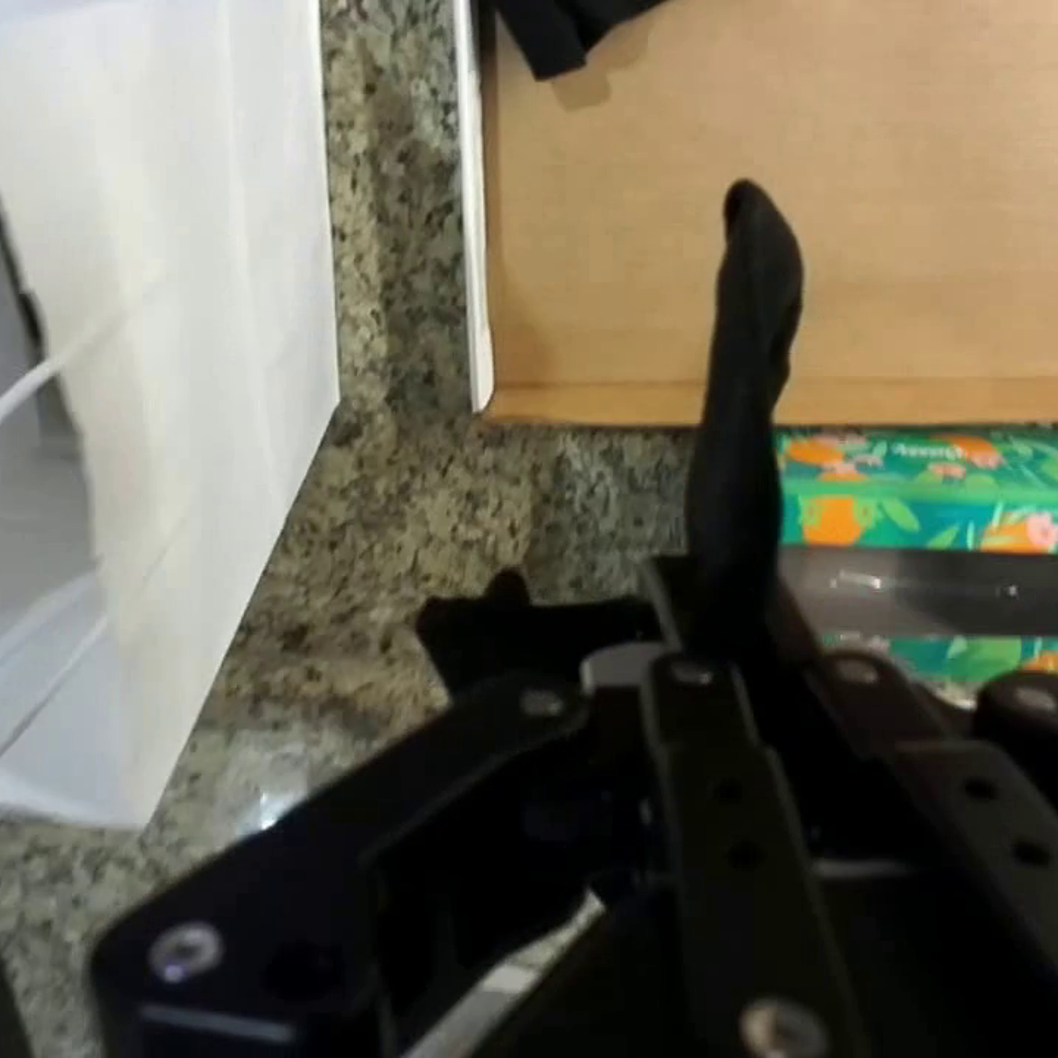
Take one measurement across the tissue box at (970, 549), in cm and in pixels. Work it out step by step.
Physical span ~ 14.0 cm
Edge pixels: (970, 432), (972, 682)
Apparent span = sqrt((972 - 970)**2 + (682 - 432)**2) = 250 px
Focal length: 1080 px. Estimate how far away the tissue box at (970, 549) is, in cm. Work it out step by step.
Distance from the camera = focal length * physical span / apparent span = 1080 * 14.0 / 250 = 60.5 cm
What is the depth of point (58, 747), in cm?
34.5
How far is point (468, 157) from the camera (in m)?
0.537
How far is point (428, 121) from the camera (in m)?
0.555
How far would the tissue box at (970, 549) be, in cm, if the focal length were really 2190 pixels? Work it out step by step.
Distance from the camera = focal length * physical span / apparent span = 2190 * 14.0 / 250 = 122.6 cm
